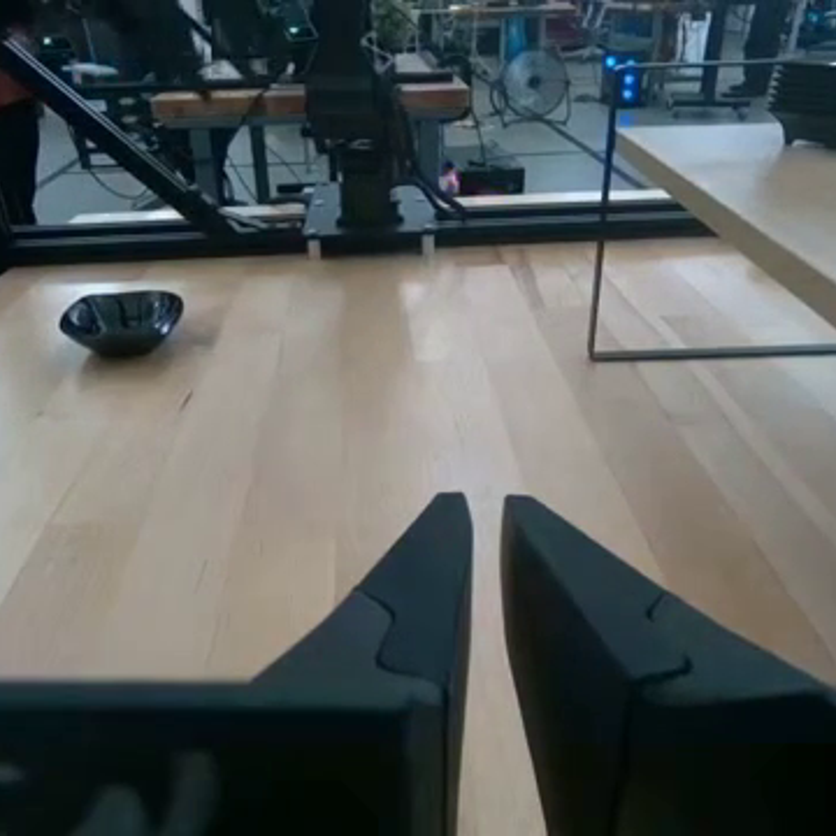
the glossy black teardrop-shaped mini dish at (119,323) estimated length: 83 millimetres
